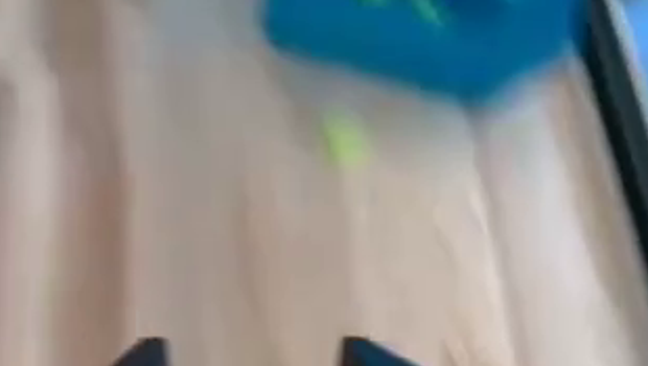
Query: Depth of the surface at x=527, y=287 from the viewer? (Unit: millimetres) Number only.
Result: 429
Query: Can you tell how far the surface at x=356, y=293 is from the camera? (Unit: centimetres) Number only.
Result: 39.4
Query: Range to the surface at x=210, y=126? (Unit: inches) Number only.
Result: 16.4
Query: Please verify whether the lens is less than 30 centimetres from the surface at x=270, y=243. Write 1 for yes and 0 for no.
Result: 0
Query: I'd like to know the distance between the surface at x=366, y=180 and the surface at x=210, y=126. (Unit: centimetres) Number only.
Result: 10.2
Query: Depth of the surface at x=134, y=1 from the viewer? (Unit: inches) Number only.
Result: 17.4
